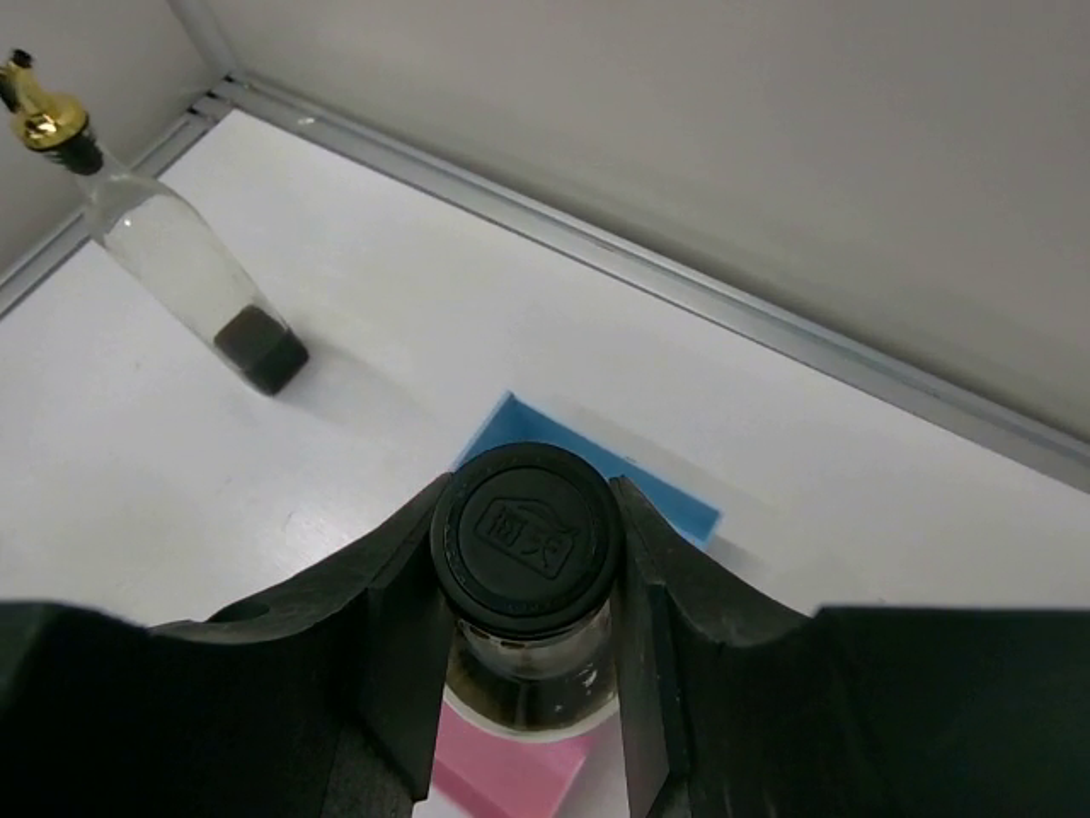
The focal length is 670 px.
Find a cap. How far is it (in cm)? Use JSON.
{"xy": [528, 535], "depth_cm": 10.5}
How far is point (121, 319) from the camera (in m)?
0.611
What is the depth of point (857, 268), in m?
0.499
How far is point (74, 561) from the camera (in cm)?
51.0
